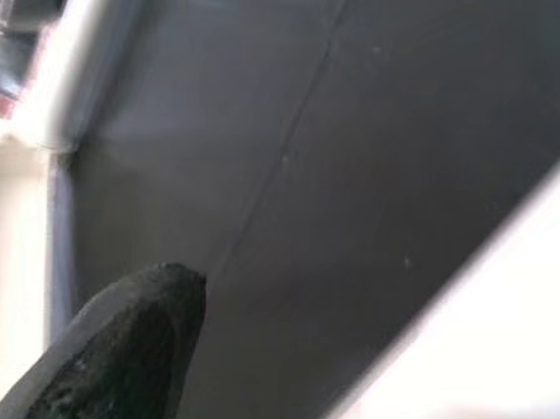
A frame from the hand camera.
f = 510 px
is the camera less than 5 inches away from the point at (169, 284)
yes
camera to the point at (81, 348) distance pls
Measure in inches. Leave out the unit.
2.8
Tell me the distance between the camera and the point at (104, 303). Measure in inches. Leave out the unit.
3.2
